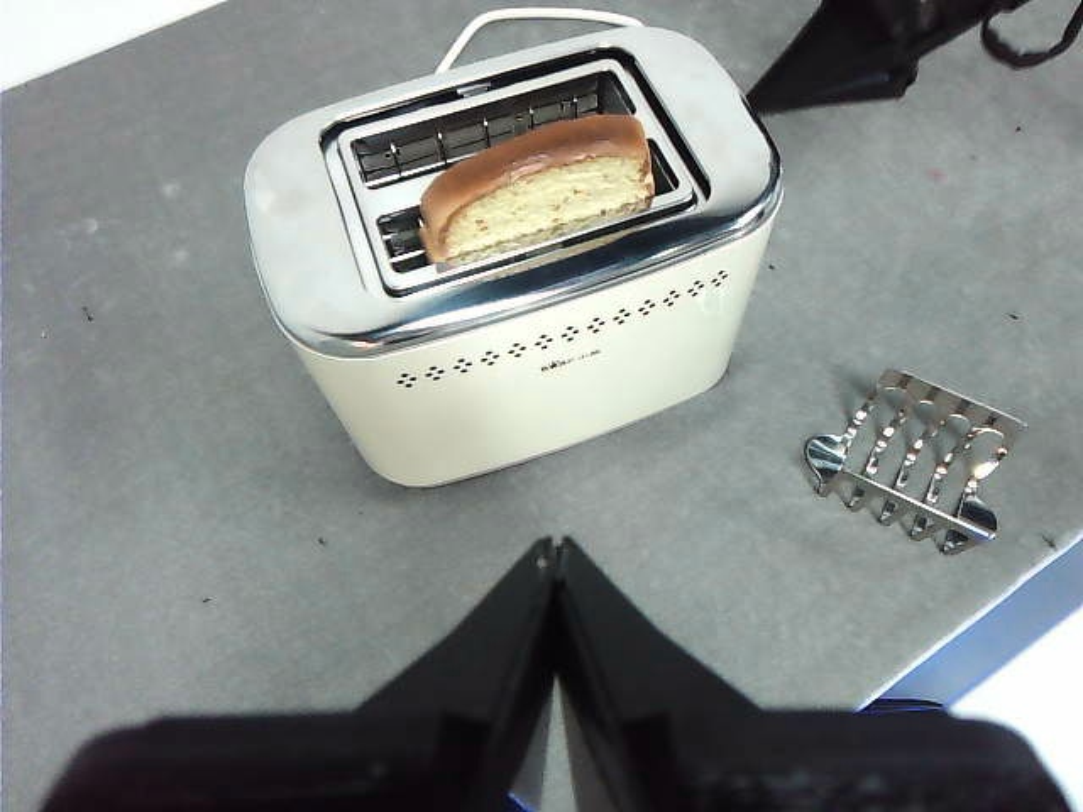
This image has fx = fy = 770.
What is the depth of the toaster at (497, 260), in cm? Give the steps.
Actual size ≈ 23.0 cm
Endpoints: (279, 326), (778, 177)
Size in the image = sqrt((778 - 279)^2 + (326 - 177)^2) = 521 px
Depth = focal length * actual size / size in the image = 770 * 23.0 / 521 = 34.0 cm
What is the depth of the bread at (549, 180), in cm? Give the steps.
Actual size ≈ 9.7 cm
Endpoints: (423, 223), (647, 148)
Size in the image = sqrt((647 - 423)^2 + (223 - 148)^2) = 236 px
Depth = focal length * actual size / size in the image = 770 * 9.7 / 236 = 31.6 cm
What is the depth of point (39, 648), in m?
0.45
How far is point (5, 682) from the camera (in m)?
0.44
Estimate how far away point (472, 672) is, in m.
0.09
